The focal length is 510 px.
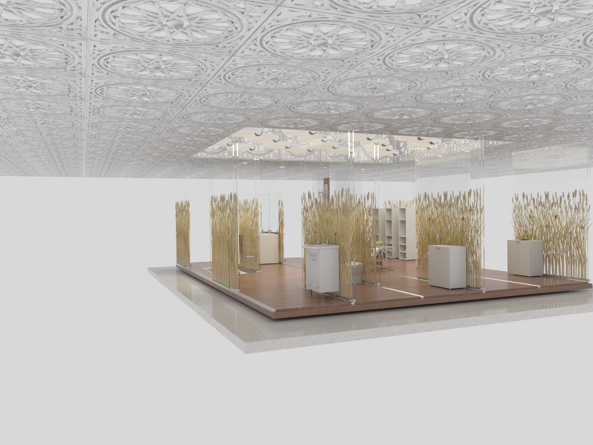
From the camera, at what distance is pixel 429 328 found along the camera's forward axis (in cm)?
701

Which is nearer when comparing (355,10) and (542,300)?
(355,10)

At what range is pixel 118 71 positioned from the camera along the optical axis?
5196 mm

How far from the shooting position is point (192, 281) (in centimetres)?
1159

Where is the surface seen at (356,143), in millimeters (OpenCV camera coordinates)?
(1740, -2278, 14907)

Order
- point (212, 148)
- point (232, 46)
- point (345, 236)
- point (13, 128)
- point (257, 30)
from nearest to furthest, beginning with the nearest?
point (257, 30), point (232, 46), point (345, 236), point (13, 128), point (212, 148)

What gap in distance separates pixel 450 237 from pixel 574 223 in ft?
8.41

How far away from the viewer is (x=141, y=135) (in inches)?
369

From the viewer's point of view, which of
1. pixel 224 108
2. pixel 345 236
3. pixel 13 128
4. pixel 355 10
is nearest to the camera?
pixel 355 10

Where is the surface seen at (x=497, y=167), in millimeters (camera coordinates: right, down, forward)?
(6631, -1822, 16922)

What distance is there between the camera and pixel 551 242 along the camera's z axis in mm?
10283

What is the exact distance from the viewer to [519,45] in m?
4.55

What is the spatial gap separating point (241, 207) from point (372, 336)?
6.81 m

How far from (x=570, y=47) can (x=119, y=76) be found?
4383mm

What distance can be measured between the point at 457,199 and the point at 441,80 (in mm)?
3818

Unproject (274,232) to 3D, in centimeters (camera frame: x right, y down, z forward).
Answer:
(-62, 26, 1418)

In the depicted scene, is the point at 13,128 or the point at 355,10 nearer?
the point at 355,10

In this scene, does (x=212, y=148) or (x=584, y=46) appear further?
(x=212, y=148)

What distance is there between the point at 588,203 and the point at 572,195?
1.05ft

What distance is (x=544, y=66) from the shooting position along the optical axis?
521cm

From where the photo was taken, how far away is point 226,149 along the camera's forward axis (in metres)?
9.17

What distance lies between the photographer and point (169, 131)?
895cm

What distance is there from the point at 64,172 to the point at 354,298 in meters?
12.9
